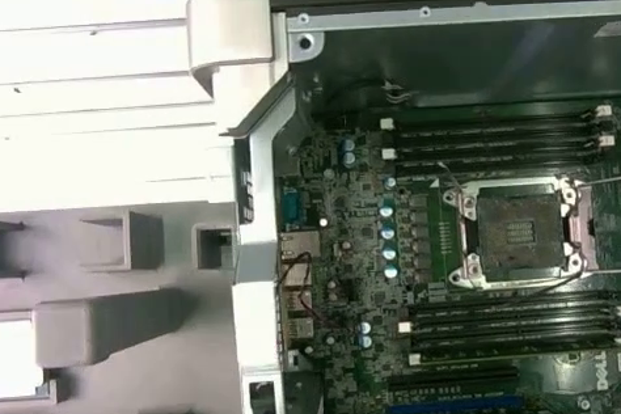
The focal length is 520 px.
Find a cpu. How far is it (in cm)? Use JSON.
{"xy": [9, 357], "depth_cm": 34.8}
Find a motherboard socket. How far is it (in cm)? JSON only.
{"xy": [519, 227], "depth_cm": 36.0}
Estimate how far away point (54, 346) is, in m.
0.227
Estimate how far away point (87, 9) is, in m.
0.380
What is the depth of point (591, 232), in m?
0.358
